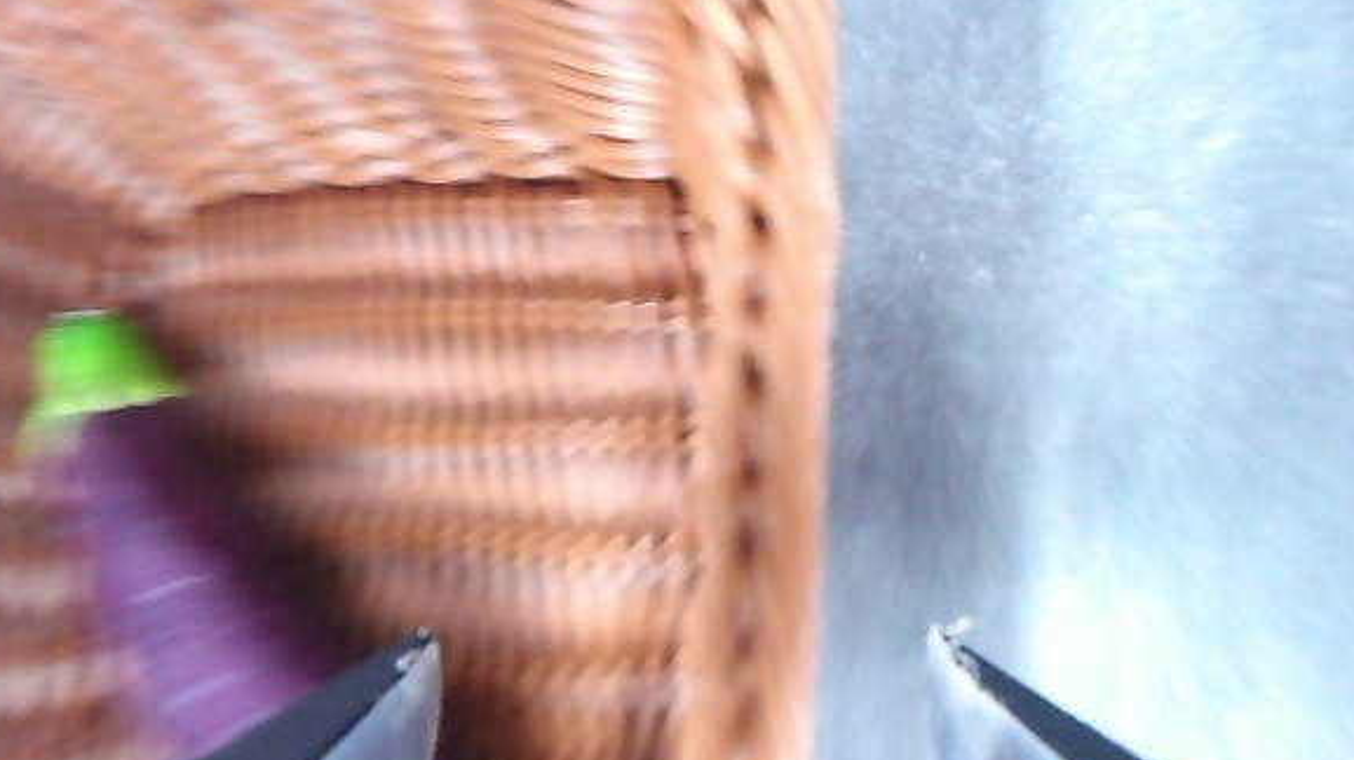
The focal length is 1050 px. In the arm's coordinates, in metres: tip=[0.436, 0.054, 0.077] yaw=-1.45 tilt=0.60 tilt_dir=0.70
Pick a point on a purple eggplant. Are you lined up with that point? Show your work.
Purple eggplant: at (217, 620)
Spot straight below the gripper: (709, 656)
Gap right in the picture ≈ -0.086 m
Gap up in the picture ≈ 0.002 m
Picture right, in the arm's axes = (cos(yaw), sin(yaw)) = (cos(-1.45), sin(-1.45)) = (0.121, -0.993)
Picture up, in the arm's axes = (-sin(yaw), cos(yaw)) = (0.993, 0.121)
Move = gap right × picture right + gap up × picture up = -0.086 × (0.121, -0.993) + 0.002 × (0.993, 0.121) = (-0.008, 0.086) m
Goal = tip + move = (0.436, 0.054) + (-0.008, 0.086) = (0.428, 0.140) m
Length of the move = √((-0.008)² + 0.086²) = 0.086 m
Lined up (within 0.02 m)? 0.086 ≥ 0.02, so no
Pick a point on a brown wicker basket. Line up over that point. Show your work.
Brown wicker basket: at (456, 177)
Spot straight below the gripper: (709, 656)
Gap right in the picture ≈ -0.064 m
Gap up in the picture ≈ 0.085 m
Picture right, in the arm's axes = (cos(yaw), sin(yaw)) = (cos(-1.45), sin(-1.45)) = (0.121, -0.993)
Picture up, in the arm's axes = (-sin(yaw), cos(yaw)) = (0.993, 0.121)
Move = gap right × picture right + gap up × picture up = -0.064 × (0.121, -0.993) + 0.085 × (0.993, 0.121) = (0.077, 0.074) m
Goal = tip + move = (0.436, 0.054) + (0.077, 0.074) = (0.513, 0.128) m
Length of the move = √(0.077² + 0.074²) = 0.107 m
Already lined up (within 0.02 m)? 0.107 ≥ 0.02, so no
